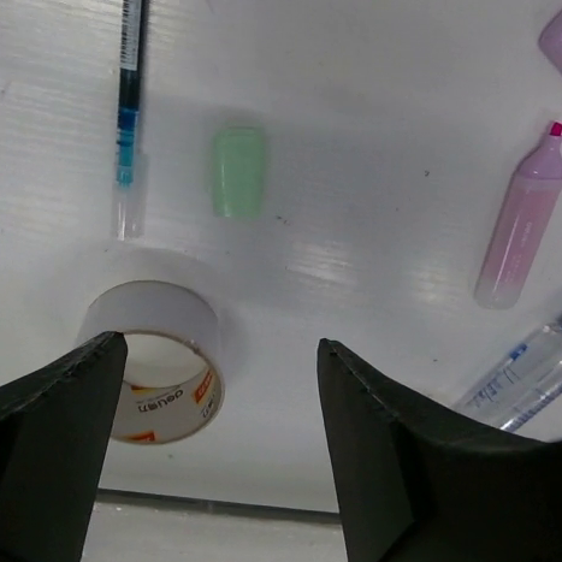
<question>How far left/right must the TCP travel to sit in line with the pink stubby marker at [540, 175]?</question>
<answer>Right by 15.6 cm.</answer>
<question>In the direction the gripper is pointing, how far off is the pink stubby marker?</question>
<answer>11.2 cm.</answer>
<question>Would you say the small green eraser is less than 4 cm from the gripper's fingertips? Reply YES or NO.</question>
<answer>NO.</answer>
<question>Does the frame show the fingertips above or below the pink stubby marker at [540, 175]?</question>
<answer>Below.</answer>
